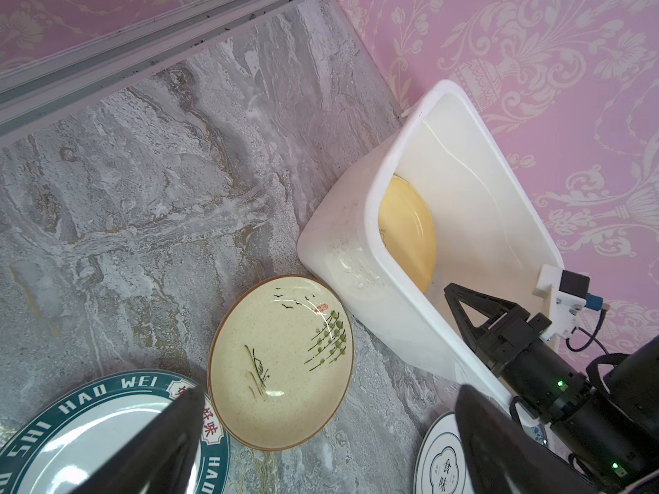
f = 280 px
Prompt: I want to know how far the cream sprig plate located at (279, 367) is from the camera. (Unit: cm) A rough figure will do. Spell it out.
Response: thirty-four centimetres

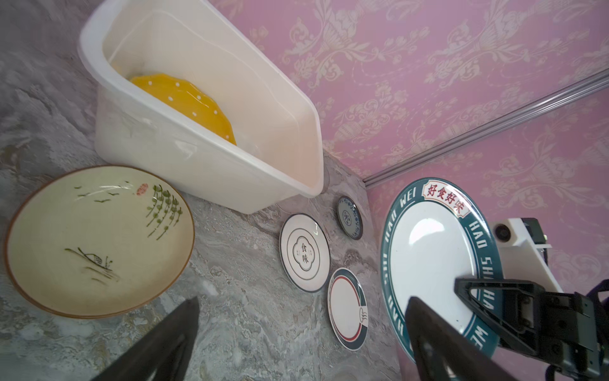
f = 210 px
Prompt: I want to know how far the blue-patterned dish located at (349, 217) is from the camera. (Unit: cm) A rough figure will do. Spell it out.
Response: seventy-seven centimetres

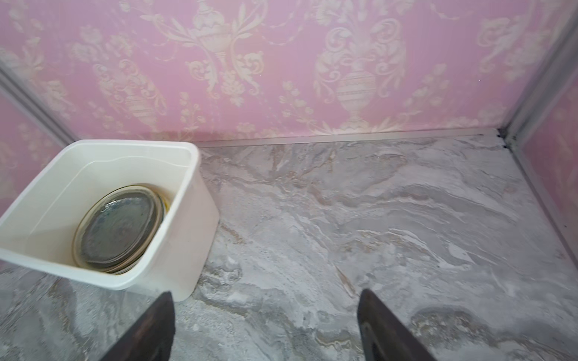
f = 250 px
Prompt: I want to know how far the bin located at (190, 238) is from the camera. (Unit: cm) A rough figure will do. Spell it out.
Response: forty-two centimetres

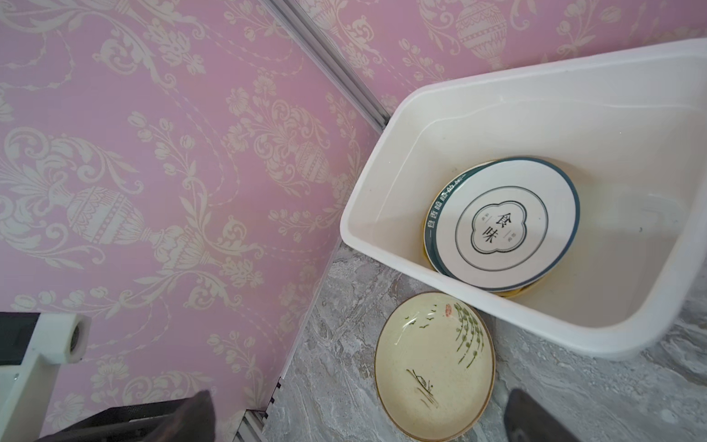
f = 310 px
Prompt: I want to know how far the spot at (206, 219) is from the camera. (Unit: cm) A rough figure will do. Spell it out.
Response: fifty-eight centimetres

